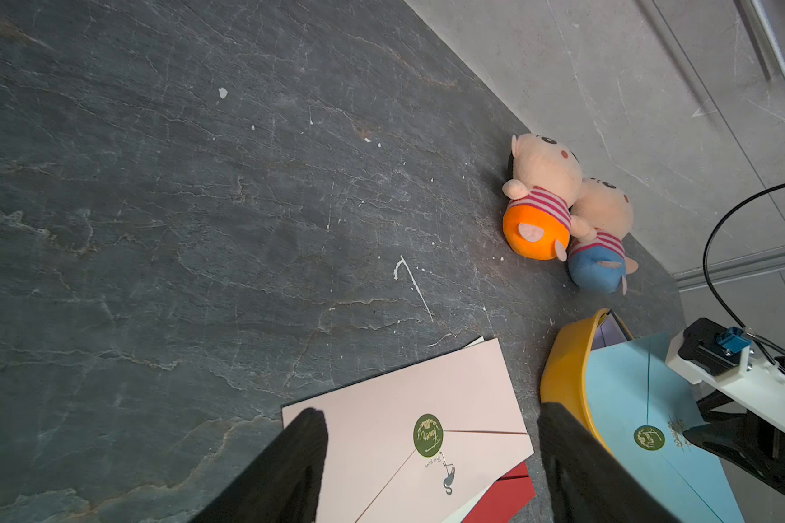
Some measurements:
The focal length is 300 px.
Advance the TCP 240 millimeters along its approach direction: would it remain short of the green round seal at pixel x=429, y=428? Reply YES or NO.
NO
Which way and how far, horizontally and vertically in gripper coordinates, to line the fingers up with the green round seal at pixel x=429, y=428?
left: 2 millimeters and down: 160 millimeters
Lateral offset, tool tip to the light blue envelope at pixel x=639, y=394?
right: 227 millimeters
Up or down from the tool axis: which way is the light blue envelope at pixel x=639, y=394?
down
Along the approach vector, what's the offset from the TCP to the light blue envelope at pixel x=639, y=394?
168 millimeters
